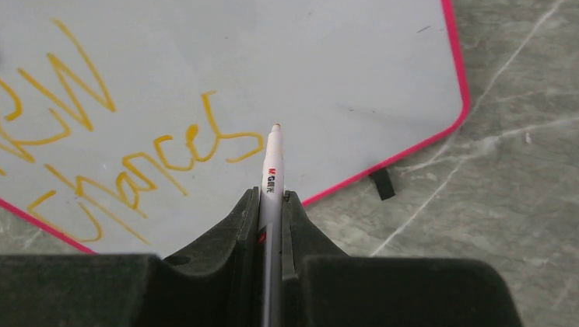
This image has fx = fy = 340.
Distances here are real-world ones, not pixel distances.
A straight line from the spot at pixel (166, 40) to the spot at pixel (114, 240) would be 19.2 cm long.
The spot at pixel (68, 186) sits 25.4 cm from the camera.
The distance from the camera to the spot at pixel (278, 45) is 21.6 cm.
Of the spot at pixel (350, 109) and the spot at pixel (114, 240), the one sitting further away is the spot at pixel (114, 240).
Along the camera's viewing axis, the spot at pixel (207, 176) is 27.5 cm out.
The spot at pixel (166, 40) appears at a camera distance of 20.1 cm.
